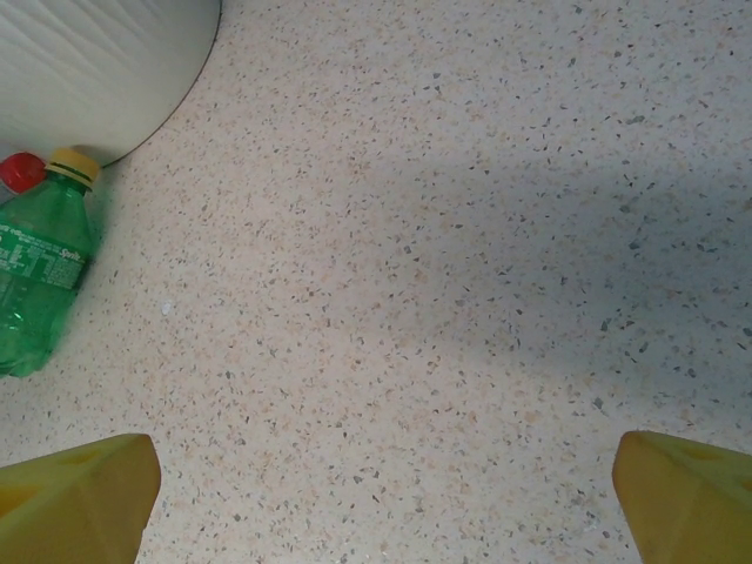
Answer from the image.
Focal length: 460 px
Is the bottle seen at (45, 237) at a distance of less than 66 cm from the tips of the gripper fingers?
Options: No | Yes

Yes

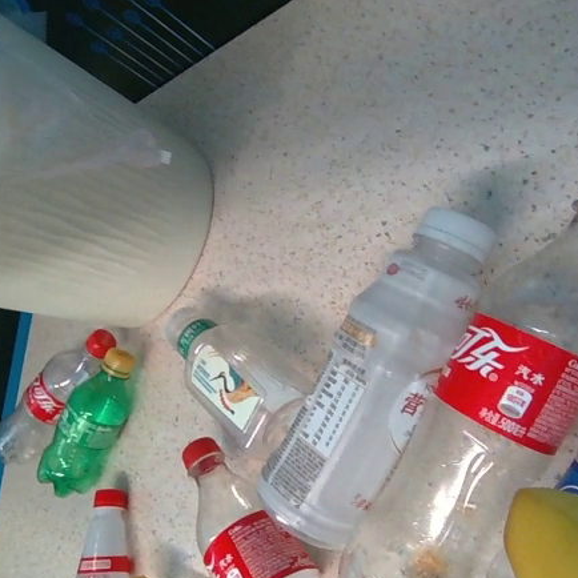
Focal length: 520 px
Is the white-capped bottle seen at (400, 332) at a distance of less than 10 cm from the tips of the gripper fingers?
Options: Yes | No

No

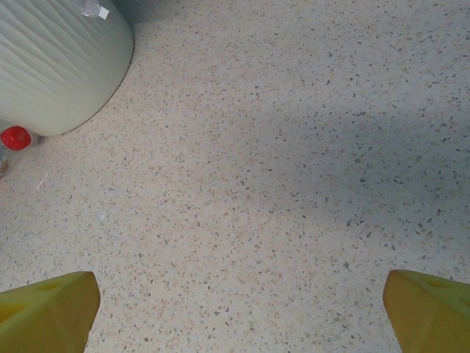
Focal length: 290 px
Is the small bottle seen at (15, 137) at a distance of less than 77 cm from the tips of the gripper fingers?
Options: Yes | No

Yes

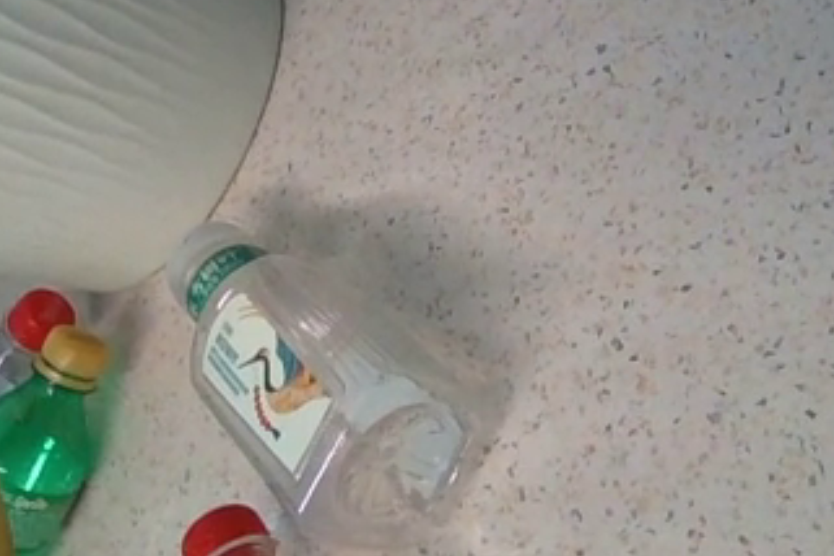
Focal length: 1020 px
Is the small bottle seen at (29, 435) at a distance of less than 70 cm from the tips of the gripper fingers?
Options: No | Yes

Yes

